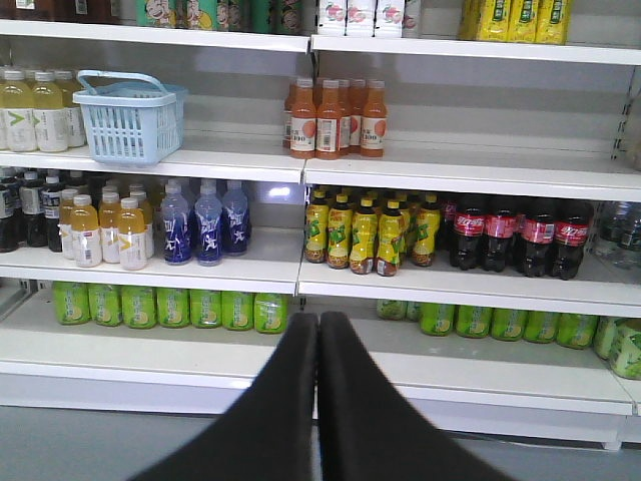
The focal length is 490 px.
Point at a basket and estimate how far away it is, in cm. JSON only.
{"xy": [134, 125], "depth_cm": 109.4}
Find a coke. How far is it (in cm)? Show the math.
Pixel: (471, 209)
Opposite edges: (453, 229), (482, 233)
Size in pixels = √((482 − 453)² + (233 − 229)²) = 29 px
True size ≈ 7.6 cm
Distance from the camera = focal length × true size / size in pixels = 490 × 7.6 / 29 = 128.4 cm
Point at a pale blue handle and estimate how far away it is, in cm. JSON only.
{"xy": [83, 74], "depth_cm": 106.5}
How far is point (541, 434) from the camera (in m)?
1.34
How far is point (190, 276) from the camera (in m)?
1.29
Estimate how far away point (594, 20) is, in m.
1.35
